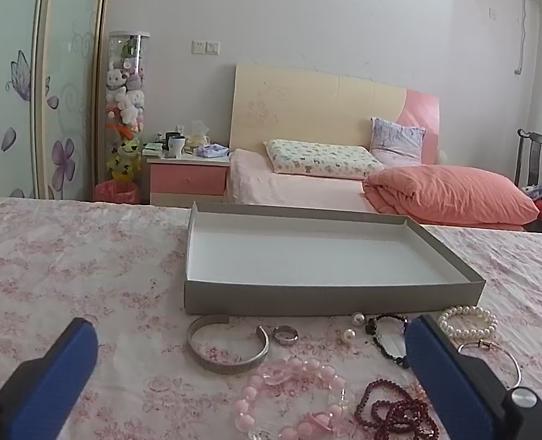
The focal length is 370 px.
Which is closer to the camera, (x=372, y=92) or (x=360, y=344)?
(x=360, y=344)

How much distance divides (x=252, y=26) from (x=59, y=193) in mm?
1514

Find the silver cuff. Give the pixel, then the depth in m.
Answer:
(228, 344), 0.288 m

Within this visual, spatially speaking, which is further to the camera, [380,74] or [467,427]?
[380,74]

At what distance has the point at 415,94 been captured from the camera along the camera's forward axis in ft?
7.815

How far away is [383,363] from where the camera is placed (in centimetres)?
28.4

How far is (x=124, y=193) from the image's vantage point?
6.386 feet

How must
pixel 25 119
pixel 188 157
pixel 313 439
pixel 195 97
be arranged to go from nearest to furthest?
pixel 313 439 → pixel 25 119 → pixel 188 157 → pixel 195 97

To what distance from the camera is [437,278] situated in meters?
0.430

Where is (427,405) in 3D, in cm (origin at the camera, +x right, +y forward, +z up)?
(11.8, 23.6, -13.8)

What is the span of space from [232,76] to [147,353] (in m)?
2.196

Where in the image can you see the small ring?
[284,335]

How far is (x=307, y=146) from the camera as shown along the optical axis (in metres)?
2.228

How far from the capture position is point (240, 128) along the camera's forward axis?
2.251 m

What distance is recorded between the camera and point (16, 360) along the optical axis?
21.8 centimetres

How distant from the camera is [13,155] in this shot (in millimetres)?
1167

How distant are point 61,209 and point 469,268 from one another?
56.4cm

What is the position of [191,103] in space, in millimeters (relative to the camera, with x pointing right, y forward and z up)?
(-494, 2226, 732)

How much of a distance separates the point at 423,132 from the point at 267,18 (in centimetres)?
130.9
